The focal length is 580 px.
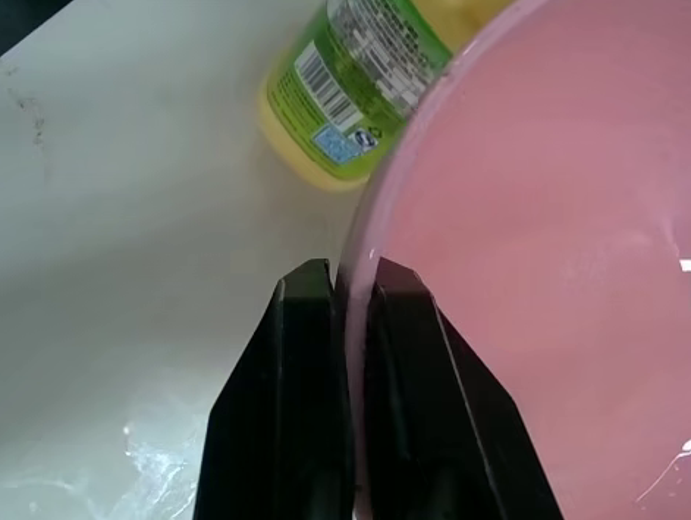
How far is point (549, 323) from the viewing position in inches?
5.59

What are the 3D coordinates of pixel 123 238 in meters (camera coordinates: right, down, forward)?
(-0.089, -0.009, 0.228)

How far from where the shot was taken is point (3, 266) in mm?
209

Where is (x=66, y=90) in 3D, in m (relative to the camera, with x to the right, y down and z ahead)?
(-0.111, -0.067, 0.220)

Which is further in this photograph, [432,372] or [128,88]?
[128,88]

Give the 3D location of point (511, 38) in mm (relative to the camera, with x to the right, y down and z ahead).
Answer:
(26, -35, 90)

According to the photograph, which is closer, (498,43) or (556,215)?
(498,43)

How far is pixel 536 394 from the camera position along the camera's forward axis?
0.143 metres

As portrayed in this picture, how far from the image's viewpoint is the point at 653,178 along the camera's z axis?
0.469ft

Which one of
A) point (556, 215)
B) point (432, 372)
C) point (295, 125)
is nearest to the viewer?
point (432, 372)

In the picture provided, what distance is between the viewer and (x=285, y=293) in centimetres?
7.5

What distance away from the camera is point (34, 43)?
0.702 feet

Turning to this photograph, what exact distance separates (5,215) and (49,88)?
0.052 m

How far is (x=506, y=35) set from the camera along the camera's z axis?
84mm

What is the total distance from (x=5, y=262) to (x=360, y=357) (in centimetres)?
18.4

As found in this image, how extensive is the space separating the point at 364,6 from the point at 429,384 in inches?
4.94

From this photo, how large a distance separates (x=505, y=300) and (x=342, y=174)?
10.3cm

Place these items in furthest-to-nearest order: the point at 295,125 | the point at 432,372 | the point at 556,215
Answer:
the point at 295,125 > the point at 556,215 > the point at 432,372

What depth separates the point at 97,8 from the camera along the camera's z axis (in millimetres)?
227

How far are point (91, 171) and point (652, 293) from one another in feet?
0.652

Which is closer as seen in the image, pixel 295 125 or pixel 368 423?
pixel 368 423

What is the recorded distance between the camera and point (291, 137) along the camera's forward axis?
0.224m
